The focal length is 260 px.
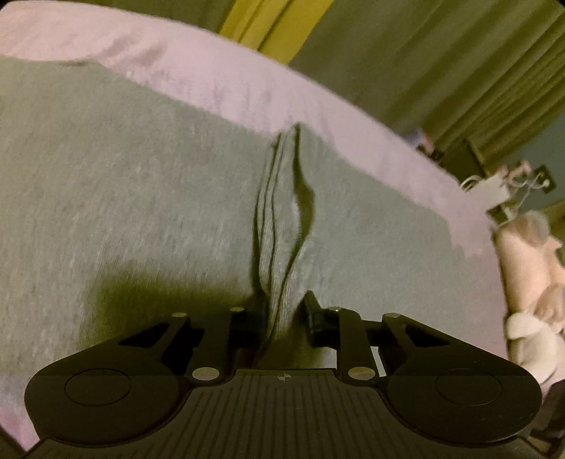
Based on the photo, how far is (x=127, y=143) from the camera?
14.6cm

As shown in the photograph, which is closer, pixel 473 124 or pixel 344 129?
pixel 344 129

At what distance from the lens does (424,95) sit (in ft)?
3.26

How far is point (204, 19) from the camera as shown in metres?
0.77

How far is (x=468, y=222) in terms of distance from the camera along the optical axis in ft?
1.60

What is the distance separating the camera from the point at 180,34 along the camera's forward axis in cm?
27.7

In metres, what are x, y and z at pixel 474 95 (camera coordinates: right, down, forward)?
(0.953, -0.677, 0.931)

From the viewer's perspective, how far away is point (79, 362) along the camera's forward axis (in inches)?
1.99

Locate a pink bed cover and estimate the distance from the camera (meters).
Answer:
(211, 70), 0.261 meters

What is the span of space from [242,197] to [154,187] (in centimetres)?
5.9

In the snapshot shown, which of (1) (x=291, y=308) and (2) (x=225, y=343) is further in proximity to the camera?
(1) (x=291, y=308)

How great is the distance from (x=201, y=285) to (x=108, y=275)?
5.1 cm

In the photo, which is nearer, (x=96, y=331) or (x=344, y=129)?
(x=96, y=331)

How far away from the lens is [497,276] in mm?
476

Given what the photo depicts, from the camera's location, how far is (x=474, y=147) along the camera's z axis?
1.16 metres

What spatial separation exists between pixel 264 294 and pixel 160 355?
8.4 cm

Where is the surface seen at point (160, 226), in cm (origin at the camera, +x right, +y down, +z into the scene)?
(-7.0, -0.3, 13.8)

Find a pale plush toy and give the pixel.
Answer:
[529,268]

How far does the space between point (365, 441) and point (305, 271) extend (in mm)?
126
